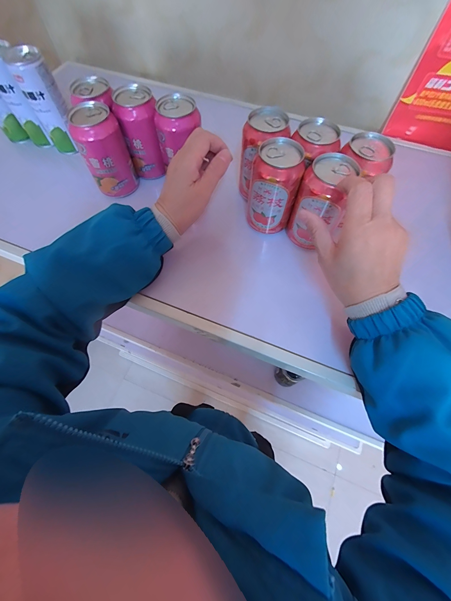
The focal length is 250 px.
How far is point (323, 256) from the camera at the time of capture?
26.5cm

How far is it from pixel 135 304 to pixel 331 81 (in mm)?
560

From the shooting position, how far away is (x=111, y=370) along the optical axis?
55.72 inches

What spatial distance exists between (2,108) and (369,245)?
0.607 metres

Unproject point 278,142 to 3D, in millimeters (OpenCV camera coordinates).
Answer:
(64, -191, 307)

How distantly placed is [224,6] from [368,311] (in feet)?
1.995

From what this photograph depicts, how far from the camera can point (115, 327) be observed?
73.2 cm

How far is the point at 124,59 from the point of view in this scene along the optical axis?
23.23 inches

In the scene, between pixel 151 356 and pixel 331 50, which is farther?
pixel 151 356

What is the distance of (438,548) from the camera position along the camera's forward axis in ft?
0.616

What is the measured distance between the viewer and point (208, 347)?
0.783 m

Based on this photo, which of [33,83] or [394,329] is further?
[33,83]

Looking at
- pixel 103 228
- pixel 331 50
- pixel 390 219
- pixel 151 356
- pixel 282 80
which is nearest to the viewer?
pixel 390 219

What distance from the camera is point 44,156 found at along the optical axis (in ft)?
1.634

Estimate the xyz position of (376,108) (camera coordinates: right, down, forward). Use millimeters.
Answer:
(293, -373, 493)

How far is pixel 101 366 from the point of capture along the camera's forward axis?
139.6cm

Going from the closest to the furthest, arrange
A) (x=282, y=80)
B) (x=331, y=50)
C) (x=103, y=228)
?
(x=103, y=228)
(x=331, y=50)
(x=282, y=80)

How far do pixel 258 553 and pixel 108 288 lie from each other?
26.8cm

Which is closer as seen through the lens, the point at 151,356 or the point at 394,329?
the point at 394,329

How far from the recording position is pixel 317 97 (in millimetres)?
519

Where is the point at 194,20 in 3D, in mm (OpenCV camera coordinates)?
(-60, -543, 494)

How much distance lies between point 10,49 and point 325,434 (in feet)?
4.805

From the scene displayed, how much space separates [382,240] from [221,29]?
56.1cm
